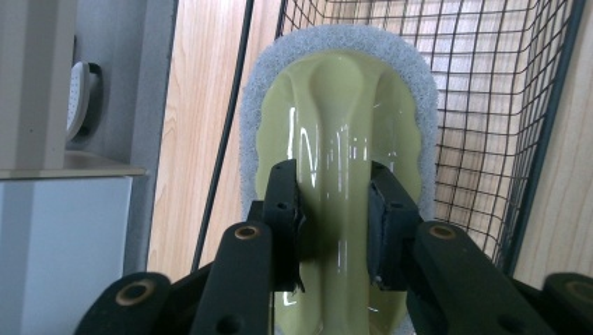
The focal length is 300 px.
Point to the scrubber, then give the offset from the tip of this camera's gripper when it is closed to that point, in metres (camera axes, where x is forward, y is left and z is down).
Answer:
(340, 140), offset (-0.028, -0.003, -0.015)

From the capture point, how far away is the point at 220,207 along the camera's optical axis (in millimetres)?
325

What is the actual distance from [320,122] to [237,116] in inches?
9.37

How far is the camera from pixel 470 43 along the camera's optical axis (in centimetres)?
20.4

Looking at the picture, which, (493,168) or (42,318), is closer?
(493,168)

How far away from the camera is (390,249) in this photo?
79mm

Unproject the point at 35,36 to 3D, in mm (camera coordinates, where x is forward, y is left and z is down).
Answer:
(976, 845, -424)

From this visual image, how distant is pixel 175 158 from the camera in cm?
35.8

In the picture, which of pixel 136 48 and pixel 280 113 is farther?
pixel 136 48

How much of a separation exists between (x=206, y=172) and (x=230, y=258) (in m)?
0.284

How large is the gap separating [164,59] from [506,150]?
1.379 meters

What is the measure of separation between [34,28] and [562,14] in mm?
1328

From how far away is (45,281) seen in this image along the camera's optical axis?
1048 mm

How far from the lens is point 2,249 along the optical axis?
3.096 feet

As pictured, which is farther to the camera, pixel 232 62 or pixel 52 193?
pixel 52 193

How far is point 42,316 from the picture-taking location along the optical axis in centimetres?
106.4

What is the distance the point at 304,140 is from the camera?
0.088m

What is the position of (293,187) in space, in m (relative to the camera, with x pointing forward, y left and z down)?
(0.085, 0.001, 0.006)
